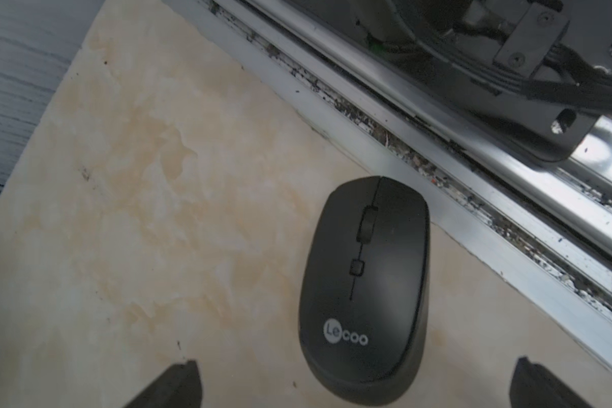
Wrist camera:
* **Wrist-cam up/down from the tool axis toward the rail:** Up
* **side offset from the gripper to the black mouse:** Right 0.01 m
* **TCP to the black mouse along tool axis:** 0.05 m
